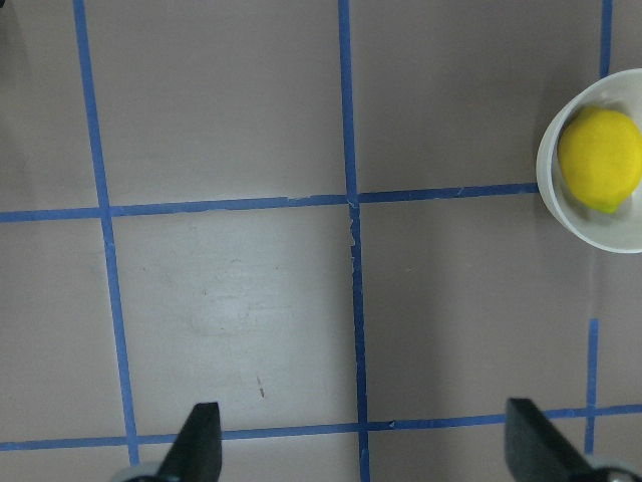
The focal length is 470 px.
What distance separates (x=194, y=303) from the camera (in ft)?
1.521

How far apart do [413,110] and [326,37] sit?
105 millimetres

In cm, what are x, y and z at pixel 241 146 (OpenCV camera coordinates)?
(-7.8, -9.2, 44.0)

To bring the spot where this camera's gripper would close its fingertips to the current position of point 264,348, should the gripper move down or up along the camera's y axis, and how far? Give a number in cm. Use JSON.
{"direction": "down", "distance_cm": 5.0}

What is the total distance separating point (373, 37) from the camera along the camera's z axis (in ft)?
1.402

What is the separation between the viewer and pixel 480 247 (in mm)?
460

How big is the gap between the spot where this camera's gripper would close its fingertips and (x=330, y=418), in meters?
0.348

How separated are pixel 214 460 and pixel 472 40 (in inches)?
16.59

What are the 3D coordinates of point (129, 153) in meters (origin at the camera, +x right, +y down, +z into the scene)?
(-0.183, -0.085, 0.440)

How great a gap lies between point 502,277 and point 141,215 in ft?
1.179

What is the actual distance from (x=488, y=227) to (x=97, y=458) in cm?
46.7

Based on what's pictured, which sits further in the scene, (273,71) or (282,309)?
(282,309)

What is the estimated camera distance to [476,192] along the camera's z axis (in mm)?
452

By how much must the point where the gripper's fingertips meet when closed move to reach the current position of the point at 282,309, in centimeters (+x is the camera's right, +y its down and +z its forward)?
(-5.4, 1.0, 30.6)

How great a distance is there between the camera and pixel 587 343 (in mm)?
478

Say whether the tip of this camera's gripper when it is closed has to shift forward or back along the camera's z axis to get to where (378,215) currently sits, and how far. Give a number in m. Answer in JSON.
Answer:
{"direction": "forward", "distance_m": 0.293}

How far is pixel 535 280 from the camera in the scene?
46.7cm

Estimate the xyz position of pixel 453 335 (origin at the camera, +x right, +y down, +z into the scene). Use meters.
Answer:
(0.133, 0.095, 0.474)

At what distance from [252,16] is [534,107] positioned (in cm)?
27.6

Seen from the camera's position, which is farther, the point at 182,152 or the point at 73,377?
the point at 73,377

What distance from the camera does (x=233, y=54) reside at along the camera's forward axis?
0.428 m

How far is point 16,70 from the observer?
1.397 ft

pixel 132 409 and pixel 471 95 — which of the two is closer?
pixel 471 95

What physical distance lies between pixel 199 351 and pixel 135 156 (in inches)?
7.94

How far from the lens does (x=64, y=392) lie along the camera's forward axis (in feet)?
1.557
